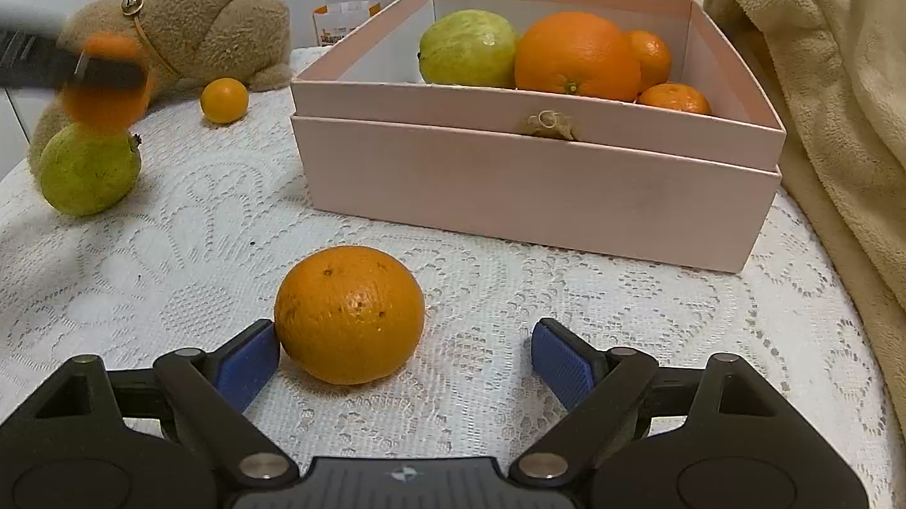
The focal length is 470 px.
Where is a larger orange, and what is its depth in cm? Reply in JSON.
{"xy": [349, 314], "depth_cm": 12.1}
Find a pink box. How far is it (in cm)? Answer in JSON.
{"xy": [538, 168], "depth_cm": 17.0}
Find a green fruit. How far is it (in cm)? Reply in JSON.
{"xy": [89, 172], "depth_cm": 22.6}
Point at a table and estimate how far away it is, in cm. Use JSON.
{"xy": [113, 270], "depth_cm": 20.8}
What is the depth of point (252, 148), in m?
0.286
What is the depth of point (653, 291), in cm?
16.7
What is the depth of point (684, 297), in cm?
16.2
